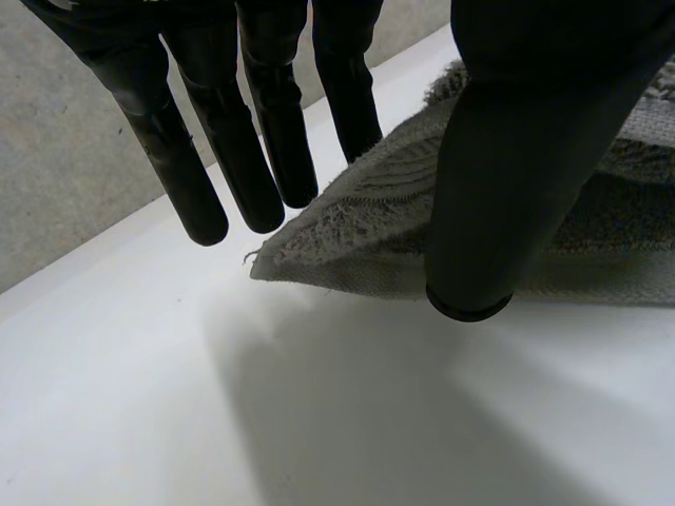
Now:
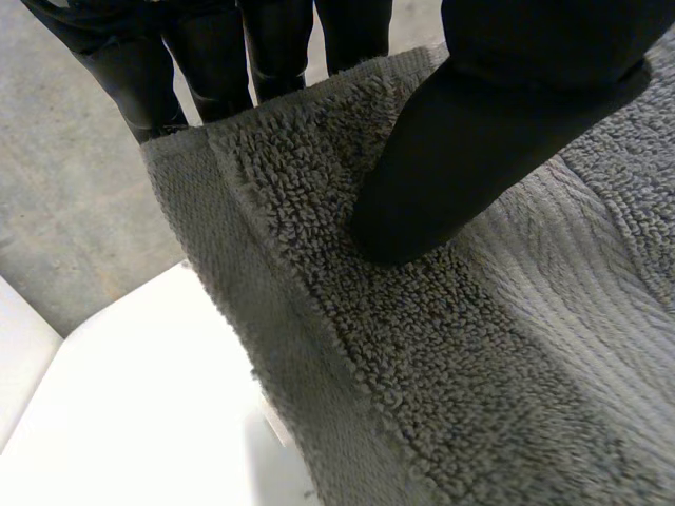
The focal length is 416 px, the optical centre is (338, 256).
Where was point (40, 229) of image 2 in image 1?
out of view
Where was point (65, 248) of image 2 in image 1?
out of view
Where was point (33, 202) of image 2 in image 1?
out of view
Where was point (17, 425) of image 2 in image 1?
out of view
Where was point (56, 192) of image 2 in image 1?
out of view
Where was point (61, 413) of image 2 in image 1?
out of view
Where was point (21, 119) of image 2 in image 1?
out of view
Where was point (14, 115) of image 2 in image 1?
out of view
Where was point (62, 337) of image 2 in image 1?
out of view
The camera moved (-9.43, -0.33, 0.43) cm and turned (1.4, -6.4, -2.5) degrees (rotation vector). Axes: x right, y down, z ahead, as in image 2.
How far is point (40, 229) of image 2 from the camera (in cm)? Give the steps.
Same point in image 1: out of view, so can't triangulate
Depth ≈ 52.4 cm
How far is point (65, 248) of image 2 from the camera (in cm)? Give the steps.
Same point in image 1: out of view, so can't triangulate
Depth ≈ 54.0 cm
